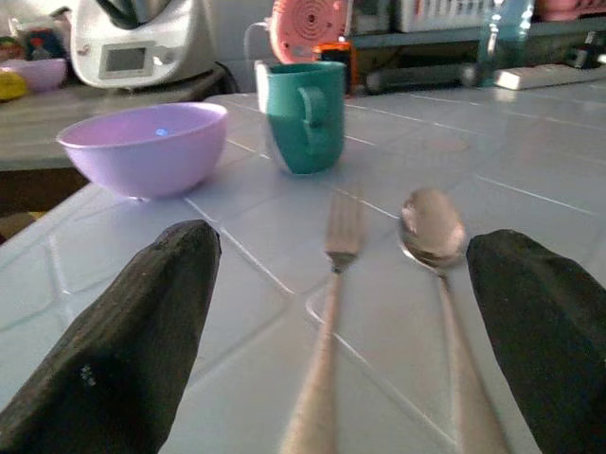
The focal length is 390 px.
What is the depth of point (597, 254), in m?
0.23
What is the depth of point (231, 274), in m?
0.24
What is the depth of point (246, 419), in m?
0.15
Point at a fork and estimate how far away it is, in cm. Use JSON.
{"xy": [310, 430], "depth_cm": 14.6}
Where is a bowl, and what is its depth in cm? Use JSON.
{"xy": [152, 151], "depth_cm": 29.9}
